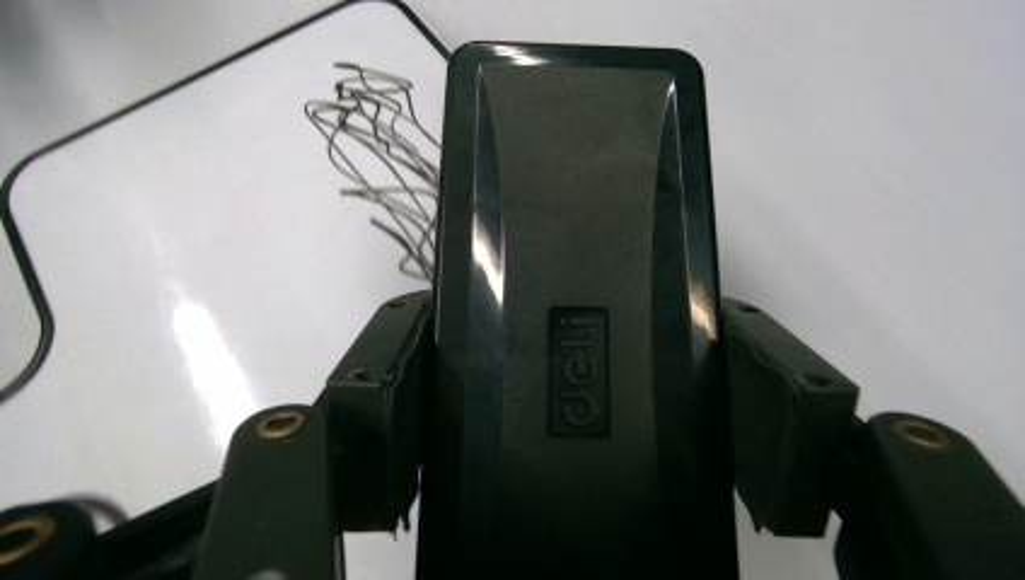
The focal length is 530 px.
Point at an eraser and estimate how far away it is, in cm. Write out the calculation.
Position in the image: (576, 300)
Edge pixels: (436, 311), (719, 311)
Span in the image = 719 - 436 = 283 px
Actual span ≈ 4.2 cm
Depth = focal length * actual span / span in the image = 530 * 4.2 / 283 = 7.9 cm
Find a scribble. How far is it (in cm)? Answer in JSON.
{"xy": [385, 155], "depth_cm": 18.4}
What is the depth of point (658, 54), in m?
0.088
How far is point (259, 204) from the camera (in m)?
0.180
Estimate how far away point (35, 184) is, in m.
0.188
